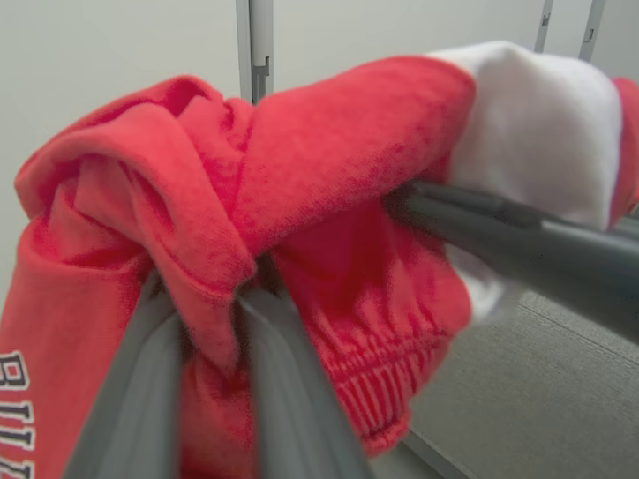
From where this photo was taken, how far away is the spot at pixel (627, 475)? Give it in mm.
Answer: approx. 406 millimeters
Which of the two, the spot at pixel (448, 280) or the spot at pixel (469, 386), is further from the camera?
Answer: the spot at pixel (469, 386)
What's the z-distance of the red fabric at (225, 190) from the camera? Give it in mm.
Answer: approx. 80 millimeters
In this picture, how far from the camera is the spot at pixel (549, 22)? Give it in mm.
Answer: approx. 1481 millimeters
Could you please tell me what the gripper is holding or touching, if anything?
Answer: The gripper is touching a bunched-up red and white garment.
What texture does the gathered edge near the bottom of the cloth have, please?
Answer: Ribbed and elasticated
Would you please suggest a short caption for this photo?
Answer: Robot gripper handling a crumpled garment
